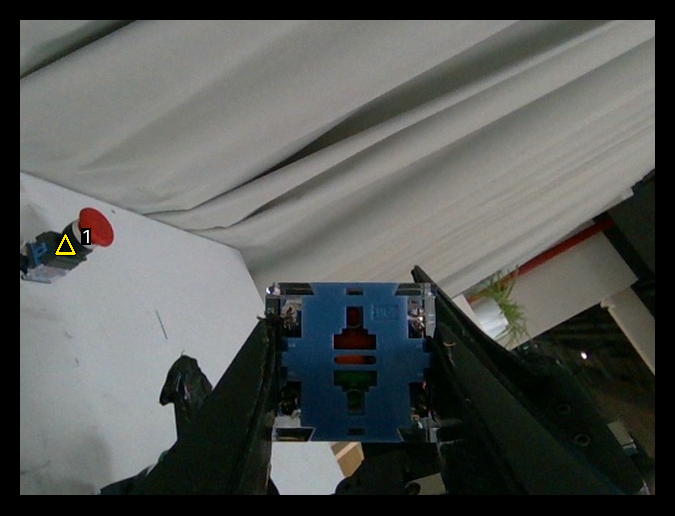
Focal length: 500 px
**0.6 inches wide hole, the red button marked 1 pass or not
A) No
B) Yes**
A)

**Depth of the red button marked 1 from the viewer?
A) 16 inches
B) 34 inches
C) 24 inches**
A)

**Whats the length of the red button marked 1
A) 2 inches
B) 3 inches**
B)

